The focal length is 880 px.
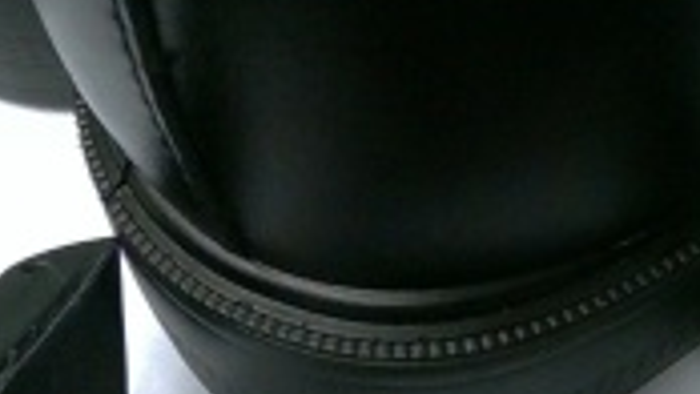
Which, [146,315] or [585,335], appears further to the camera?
[146,315]

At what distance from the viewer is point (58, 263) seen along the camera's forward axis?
0.271ft

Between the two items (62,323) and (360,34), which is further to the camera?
(62,323)

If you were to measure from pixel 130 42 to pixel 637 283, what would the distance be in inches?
1.79

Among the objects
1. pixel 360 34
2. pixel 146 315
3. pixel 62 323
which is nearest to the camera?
pixel 360 34

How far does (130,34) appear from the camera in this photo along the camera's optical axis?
0.062 metres

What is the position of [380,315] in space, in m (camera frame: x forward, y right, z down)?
(0.074, 0.003, 0.010)

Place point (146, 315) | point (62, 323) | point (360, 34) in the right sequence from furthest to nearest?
point (146, 315) > point (62, 323) > point (360, 34)

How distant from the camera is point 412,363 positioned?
0.237 feet

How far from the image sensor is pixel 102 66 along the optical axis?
0.225 feet

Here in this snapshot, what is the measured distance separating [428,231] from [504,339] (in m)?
0.013

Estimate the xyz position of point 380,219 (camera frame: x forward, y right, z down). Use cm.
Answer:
(6.5, 0.2, 0.2)

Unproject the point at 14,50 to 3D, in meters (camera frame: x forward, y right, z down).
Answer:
(0.139, -0.053, -0.023)

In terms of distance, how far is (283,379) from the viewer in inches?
3.33

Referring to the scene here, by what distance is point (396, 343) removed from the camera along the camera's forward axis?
7.3cm

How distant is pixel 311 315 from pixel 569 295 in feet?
0.072

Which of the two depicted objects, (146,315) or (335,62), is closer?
(335,62)

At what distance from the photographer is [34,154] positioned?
0.462 feet

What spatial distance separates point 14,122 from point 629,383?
105 mm

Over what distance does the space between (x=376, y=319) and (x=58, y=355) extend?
0.027 m

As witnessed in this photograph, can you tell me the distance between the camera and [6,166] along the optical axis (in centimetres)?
14.0

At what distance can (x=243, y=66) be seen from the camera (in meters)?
0.061
